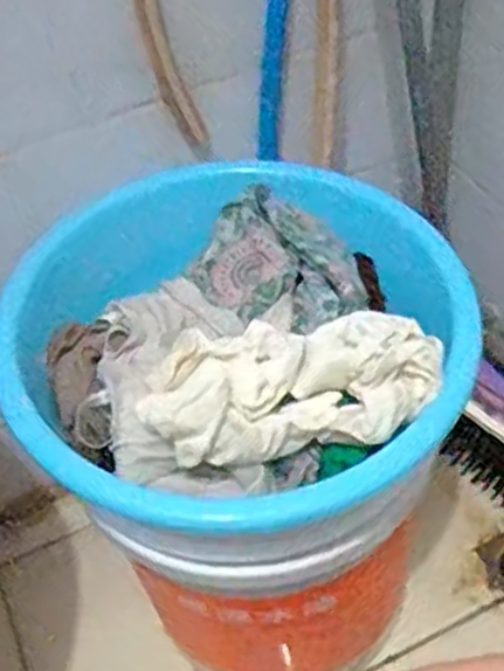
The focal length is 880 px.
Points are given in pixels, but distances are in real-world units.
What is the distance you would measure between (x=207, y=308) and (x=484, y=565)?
1.608ft

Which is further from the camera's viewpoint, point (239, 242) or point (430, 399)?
point (239, 242)

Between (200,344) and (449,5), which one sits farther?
(449,5)

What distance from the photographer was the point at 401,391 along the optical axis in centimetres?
56.9

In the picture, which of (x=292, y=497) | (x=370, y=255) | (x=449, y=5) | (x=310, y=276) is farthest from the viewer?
(x=449, y=5)

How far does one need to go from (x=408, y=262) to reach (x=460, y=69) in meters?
0.25

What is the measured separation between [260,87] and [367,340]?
33.5cm

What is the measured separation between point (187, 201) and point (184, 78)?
134 mm

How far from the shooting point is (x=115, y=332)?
0.64 metres

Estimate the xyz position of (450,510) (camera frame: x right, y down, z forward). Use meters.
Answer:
(0.221, 0.195, 0.962)

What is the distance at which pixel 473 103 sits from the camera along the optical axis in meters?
0.84

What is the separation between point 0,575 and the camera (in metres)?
0.98

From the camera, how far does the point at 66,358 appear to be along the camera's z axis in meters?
0.64

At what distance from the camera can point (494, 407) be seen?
93.4 cm

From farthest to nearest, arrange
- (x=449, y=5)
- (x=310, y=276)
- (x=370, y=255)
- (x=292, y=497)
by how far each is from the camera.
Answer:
1. (x=449, y=5)
2. (x=370, y=255)
3. (x=310, y=276)
4. (x=292, y=497)

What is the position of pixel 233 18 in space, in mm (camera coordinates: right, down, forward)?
(-15, -267, 764)

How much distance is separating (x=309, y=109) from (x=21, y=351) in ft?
1.17

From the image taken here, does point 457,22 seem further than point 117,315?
Yes

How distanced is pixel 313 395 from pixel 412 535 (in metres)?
0.42

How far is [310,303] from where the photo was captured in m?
0.63

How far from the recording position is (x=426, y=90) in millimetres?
826

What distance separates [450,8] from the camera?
2.574 feet

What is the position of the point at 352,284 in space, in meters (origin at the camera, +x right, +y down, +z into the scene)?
(0.072, -0.036, 0.628)
